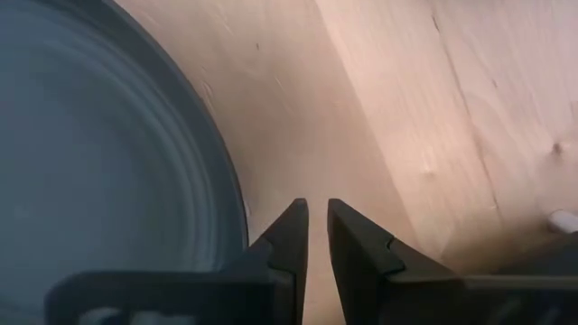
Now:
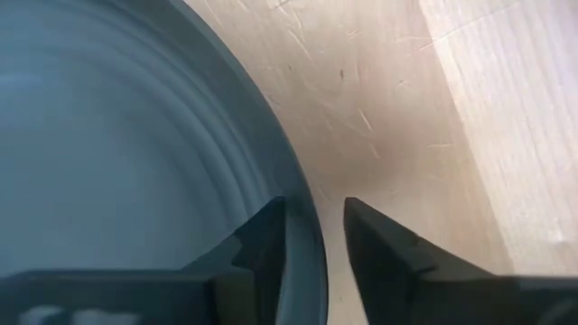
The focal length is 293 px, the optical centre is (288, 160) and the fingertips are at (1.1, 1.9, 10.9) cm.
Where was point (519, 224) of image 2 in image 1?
[400, 161]
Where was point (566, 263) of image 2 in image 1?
[434, 188]
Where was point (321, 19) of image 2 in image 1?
[240, 5]
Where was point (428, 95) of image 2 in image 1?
[325, 62]
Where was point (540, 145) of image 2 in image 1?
[407, 99]
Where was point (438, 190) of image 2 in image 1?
[337, 137]
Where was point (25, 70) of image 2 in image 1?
out of view
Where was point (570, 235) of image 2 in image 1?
[434, 166]
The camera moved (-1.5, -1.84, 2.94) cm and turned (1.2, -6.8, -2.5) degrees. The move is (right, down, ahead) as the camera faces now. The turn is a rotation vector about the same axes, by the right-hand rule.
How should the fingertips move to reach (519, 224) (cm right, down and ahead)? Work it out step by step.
In image 1: (400, 161)
Lens distortion: small
With the camera's turn undone = (400, 161) rotated by (-1.2, 6.8, 2.5) degrees = (442, 173)
Shift in x = 442 - 519 = -77 px
Pixels from centre = 442 - 288 = 154 px
Depth = (focal length * move right - pixels from centre * move ahead) / shift = (293 * (-1.5) - 154 * 2.94) / (-77) = (-439.5 - 452.76) / (-77) = -892.26 / (-77) = 11.6 cm
Right of the camera ≈ 9.3 cm
Down from the camera ≈ 2.5 cm
From the fingertips = (right, down, depth) - fingertips = (9.3, 2.5, 11.6) - (1.1, 1.9, 10.9) = (8.2, 0.6, 0.7) cm
Is that point where the fingertips would close? no
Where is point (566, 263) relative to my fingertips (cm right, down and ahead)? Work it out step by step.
In image 1: (434, 188)
Lens distortion: small
With the camera's turn undone = (434, 188) rotated by (-1.2, 6.8, 2.5) degrees = (479, 204)
Shift in x = 479 - 566 = -87 px
Pixels from centre = 479 - 288 = 191 px
Depth = (focal length * move right - pixels from centre * move ahead) / shift = (293 * (-1.5) - 191 * 2.94) / (-87) = (-439.5 - 561.54) / (-87) = -1001.04 / (-87) = 11.5 cm
Right of the camera = (x - centre x) * depth / focal length = (566 - 288) * 11.5 / 293 = 10.9 cm
Down from the camera = (y - centre y) * depth / focal length = (263 - 160) * 11.5 / 293 = 4.0 cm
From the fingertips = (right, down, depth) - fingertips = (10.9, 4.0, 11.5) - (1.1, 1.9, 10.9) = (9.8, 2.1, 0.6) cm
Is that point where the fingertips would close? no
